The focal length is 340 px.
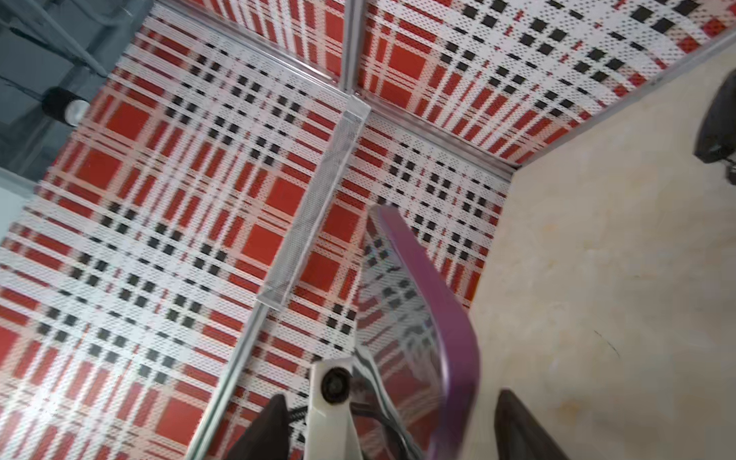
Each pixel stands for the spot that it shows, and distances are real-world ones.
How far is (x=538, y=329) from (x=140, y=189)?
81.7 centimetres

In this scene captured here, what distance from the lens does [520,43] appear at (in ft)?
1.76

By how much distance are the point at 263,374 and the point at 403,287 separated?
2.432ft

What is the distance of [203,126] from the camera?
796mm

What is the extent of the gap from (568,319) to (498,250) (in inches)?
11.43

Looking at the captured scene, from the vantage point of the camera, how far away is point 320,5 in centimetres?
63.4

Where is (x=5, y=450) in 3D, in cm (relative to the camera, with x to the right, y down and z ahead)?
(-65.9, 37.6, 67.5)

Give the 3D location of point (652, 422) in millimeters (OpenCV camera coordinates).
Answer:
(249, 158, 287)

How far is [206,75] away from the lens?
0.81 meters

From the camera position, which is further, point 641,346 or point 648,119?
point 648,119

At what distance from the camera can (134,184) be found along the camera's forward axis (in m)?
0.76

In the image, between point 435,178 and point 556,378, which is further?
point 435,178

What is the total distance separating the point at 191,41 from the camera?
0.82m

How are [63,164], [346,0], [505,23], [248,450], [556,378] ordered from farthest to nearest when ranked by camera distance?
[63,164], [346,0], [505,23], [556,378], [248,450]

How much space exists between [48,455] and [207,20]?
2.921 ft

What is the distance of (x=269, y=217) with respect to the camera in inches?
30.92

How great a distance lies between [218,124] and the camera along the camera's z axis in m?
0.80

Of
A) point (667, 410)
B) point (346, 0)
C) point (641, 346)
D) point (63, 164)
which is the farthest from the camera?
point (63, 164)

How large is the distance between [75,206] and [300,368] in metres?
0.56

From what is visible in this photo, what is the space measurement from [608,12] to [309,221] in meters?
0.61

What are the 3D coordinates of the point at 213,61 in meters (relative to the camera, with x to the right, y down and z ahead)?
(-0.363, -0.374, 0.820)

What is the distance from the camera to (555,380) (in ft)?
1.37

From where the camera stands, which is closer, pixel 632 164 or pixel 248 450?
pixel 248 450
